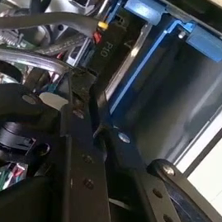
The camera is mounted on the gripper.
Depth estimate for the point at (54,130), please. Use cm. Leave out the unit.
10.9
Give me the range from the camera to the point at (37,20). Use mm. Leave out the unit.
158
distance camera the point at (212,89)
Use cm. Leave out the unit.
18.5
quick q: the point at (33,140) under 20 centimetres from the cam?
Yes
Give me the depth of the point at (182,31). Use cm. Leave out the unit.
17.6
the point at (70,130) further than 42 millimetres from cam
Yes
